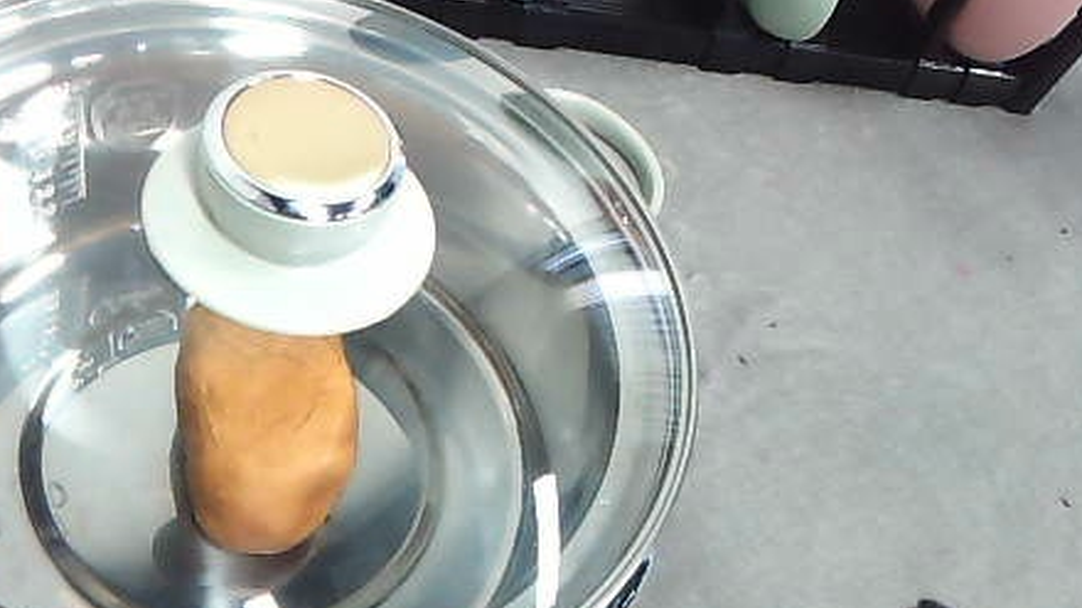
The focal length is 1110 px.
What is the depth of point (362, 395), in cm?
41.9
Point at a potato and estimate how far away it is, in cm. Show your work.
Pixel: (266, 424)
Endpoints: (178, 430), (357, 430)
Span in pixels = 357 - 178 = 179 px
True span: about 5.3 cm
Distance from the camera = focal length * true span / span in pixels = 1110 * 5.3 / 179 = 32.9 cm
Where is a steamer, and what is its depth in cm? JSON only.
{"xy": [193, 446], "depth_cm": 32.8}
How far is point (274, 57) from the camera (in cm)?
37.2
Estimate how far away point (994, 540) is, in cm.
50.5
